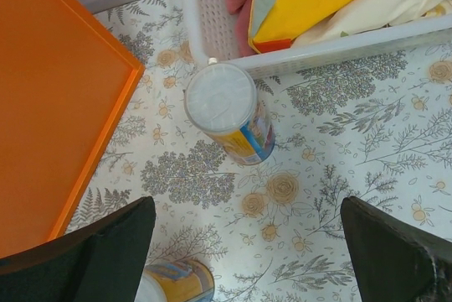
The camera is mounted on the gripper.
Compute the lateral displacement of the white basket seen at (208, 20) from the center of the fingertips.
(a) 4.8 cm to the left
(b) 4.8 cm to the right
(a)
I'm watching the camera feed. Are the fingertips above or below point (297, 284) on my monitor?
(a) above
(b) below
(a)
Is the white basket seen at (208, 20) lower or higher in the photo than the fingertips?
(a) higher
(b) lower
(a)
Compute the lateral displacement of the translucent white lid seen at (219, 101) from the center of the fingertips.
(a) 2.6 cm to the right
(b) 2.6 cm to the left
(b)
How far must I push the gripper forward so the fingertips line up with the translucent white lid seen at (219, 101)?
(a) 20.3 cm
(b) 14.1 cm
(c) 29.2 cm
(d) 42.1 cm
(b)
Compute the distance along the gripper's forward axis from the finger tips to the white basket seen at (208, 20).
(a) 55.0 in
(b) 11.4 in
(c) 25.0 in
(b)
